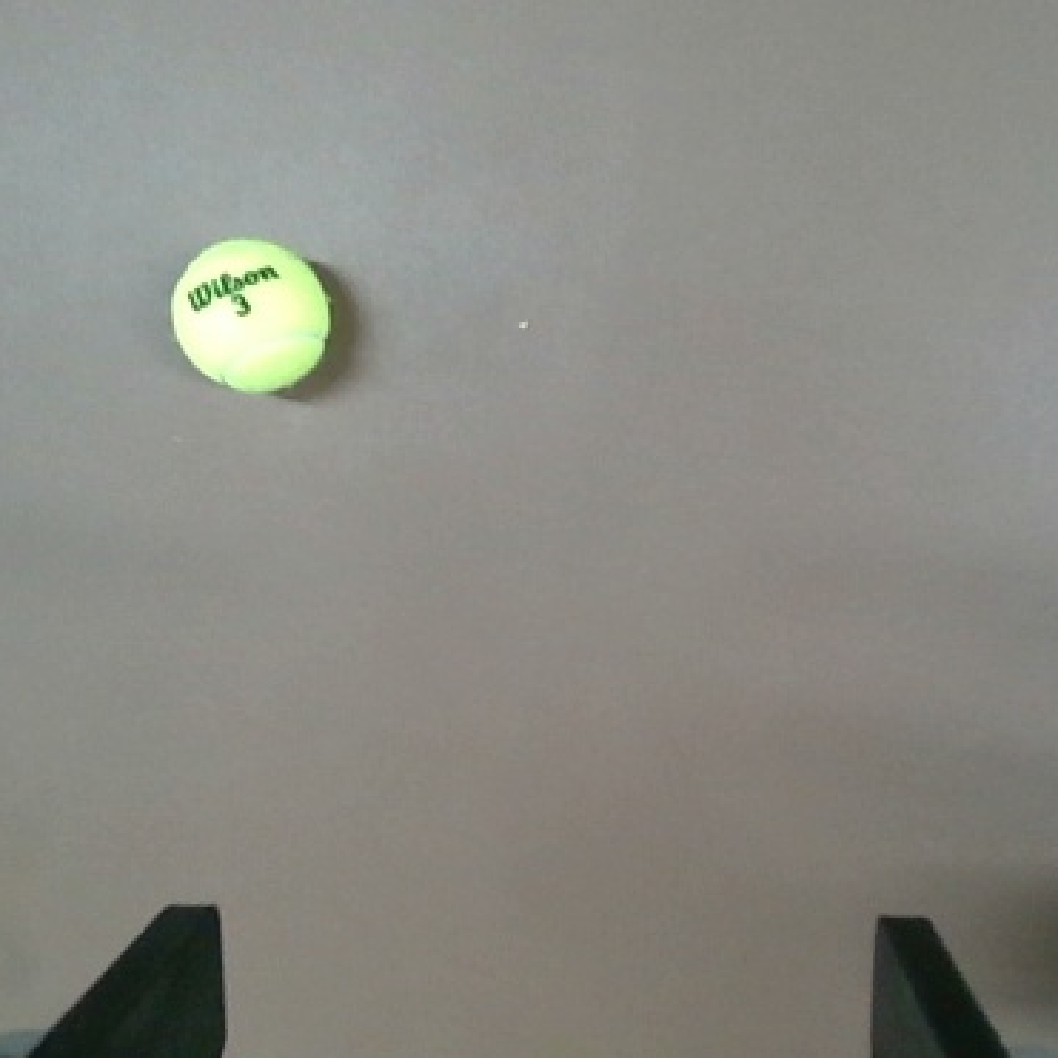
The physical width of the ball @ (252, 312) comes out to 7 centimeters.
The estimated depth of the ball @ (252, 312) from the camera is 48 centimeters.
